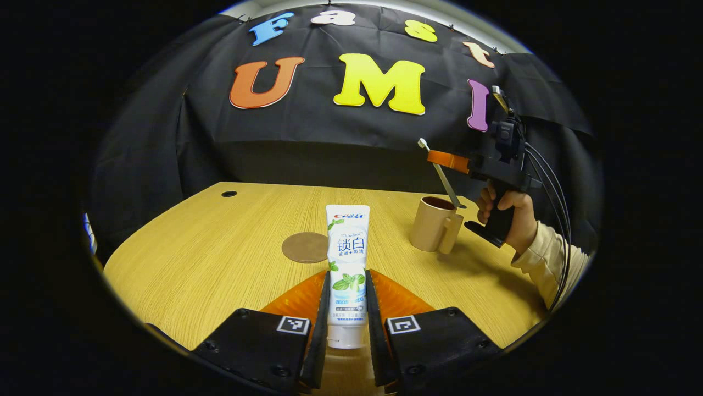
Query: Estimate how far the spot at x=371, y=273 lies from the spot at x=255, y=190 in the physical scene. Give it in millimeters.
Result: 514
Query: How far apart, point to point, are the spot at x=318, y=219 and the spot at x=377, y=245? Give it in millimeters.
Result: 149
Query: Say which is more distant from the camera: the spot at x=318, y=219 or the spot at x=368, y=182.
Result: spot at x=368, y=182
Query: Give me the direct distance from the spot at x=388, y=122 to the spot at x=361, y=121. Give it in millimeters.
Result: 98
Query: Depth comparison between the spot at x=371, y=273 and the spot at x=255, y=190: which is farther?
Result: spot at x=255, y=190
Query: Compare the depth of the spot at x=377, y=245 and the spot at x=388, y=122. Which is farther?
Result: spot at x=388, y=122
